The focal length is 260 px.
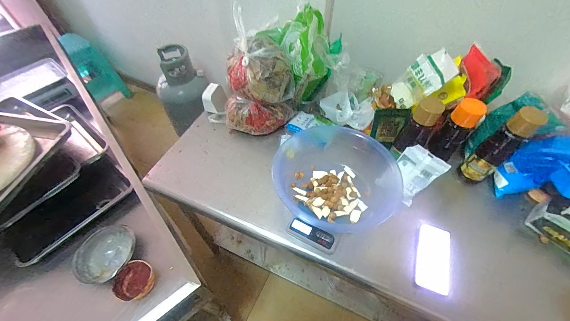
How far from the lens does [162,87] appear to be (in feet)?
3.606

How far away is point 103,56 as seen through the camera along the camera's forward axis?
1.013m

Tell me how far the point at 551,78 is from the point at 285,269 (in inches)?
43.55

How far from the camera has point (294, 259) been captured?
1.148 meters

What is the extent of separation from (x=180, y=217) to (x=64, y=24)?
2.518 ft

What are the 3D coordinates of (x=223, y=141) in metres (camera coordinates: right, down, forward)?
(-0.190, -0.057, 0.797)

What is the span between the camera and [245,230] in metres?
0.758

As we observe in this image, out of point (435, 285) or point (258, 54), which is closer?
point (435, 285)

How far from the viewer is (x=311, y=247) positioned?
667 mm

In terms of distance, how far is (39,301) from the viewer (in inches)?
30.52

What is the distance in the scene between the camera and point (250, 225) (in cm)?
75.3

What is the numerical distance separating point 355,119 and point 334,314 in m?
0.868

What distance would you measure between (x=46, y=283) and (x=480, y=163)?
51.32 inches

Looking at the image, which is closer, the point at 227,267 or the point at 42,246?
the point at 42,246

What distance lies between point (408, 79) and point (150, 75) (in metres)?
1.018

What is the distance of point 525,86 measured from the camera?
76.4 cm

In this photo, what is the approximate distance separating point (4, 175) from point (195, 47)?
75.4cm

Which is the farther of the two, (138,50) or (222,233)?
(222,233)

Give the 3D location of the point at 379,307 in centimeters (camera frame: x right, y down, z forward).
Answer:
(39.0, 61.0, 106.8)

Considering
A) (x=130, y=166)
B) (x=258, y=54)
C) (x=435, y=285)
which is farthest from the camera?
(x=130, y=166)

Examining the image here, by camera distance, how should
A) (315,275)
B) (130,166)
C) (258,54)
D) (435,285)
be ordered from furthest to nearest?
(315,275) > (130,166) > (258,54) > (435,285)

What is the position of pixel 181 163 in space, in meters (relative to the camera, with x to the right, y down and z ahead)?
(-0.308, 0.009, 0.763)

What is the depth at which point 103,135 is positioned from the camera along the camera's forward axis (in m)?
0.772
